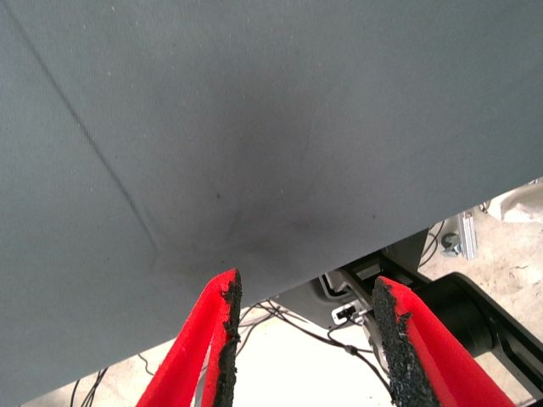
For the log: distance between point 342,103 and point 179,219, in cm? 11.7
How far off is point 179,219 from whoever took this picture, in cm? 19.5
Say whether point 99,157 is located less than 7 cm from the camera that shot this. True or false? False
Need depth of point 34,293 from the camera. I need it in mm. 194
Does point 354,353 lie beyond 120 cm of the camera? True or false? False
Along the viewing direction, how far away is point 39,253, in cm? 18.7
